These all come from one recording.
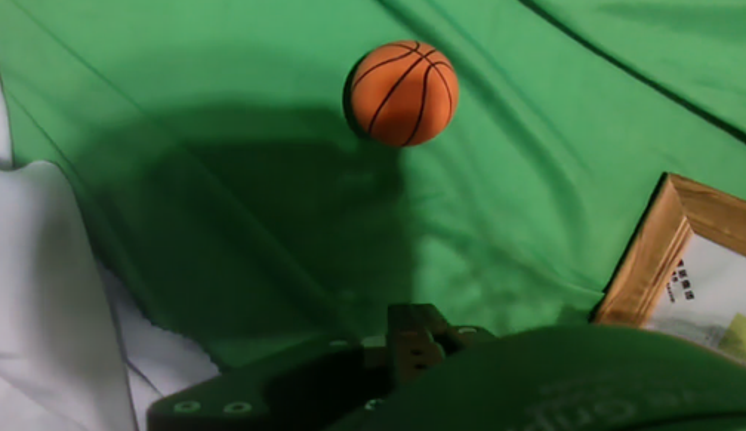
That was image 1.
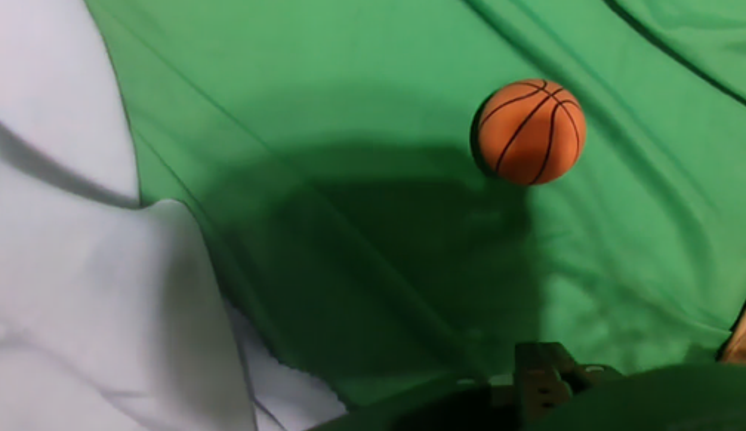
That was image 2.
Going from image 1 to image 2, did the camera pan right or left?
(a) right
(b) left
b
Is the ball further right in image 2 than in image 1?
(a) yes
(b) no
a
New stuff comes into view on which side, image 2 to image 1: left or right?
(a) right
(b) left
a
